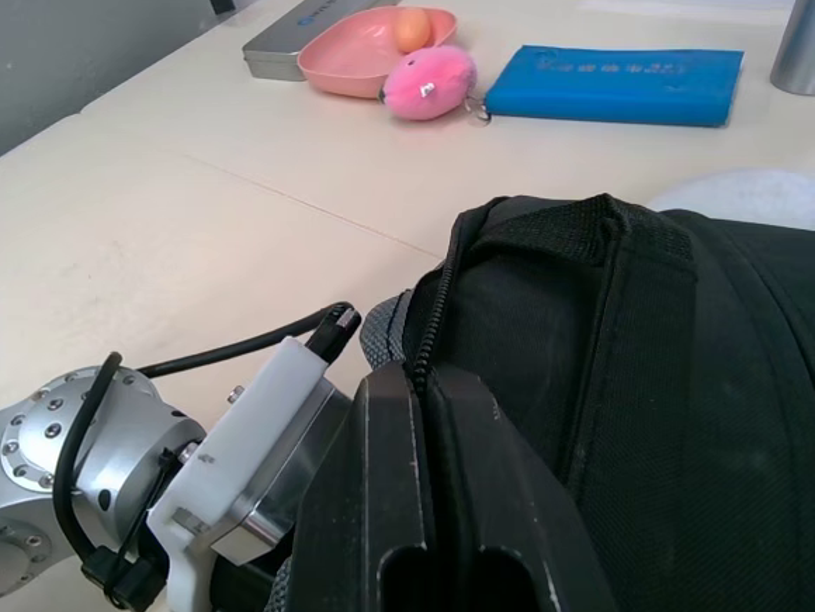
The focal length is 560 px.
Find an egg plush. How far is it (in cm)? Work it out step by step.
Location: (432, 80)
Edge pixels: (385, 104), (472, 61)
Apparent size = √((472 − 385)² + (104 − 61)²) = 97 px
Physical size ≈ 7.7 cm
Depth = focal length × physical size ÷ apparent size = 560 × 7.7 ÷ 97 = 44.5 cm
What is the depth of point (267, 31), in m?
0.60
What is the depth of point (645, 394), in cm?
10.1
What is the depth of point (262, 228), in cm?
40.4
